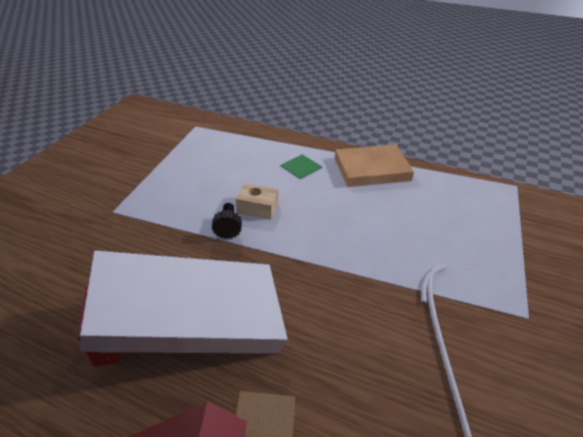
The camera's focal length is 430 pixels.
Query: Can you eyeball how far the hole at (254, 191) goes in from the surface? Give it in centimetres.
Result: around 1.2 centimetres
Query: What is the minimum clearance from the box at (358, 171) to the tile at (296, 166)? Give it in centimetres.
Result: around 3.0 centimetres
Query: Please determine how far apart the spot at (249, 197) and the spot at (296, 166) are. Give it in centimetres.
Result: around 15.9 centimetres
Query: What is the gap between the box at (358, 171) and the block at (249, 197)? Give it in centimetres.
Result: around 13.4 centimetres
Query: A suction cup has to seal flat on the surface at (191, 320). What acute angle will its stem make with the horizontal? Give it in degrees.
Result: around 72°
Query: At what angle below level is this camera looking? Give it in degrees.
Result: around 41°
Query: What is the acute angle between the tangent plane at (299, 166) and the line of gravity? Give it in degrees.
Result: around 90°
